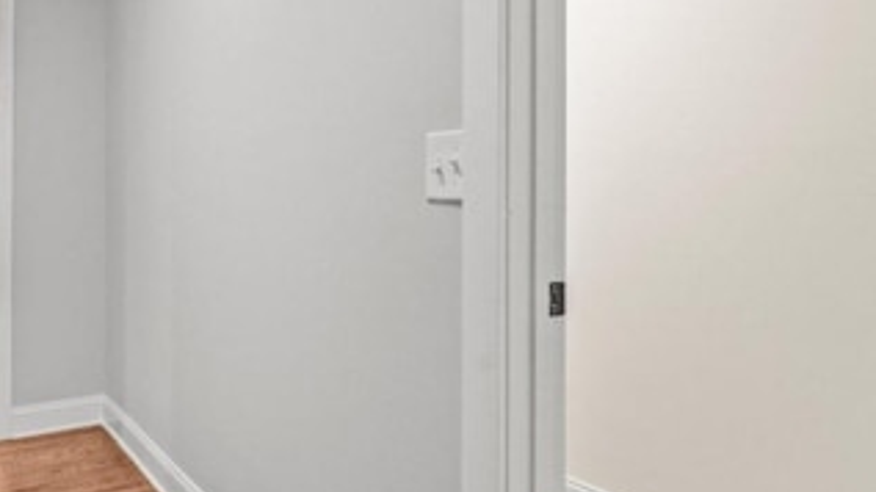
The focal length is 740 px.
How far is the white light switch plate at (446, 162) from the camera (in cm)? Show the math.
Edge pixels: (444, 130), (444, 203)
Actual size: about 12.5 cm
Size in the image = 203 - 130 = 73 px
Depth = focal length * actual size / size in the image = 740 * 12.5 / 73 = 126.7 cm
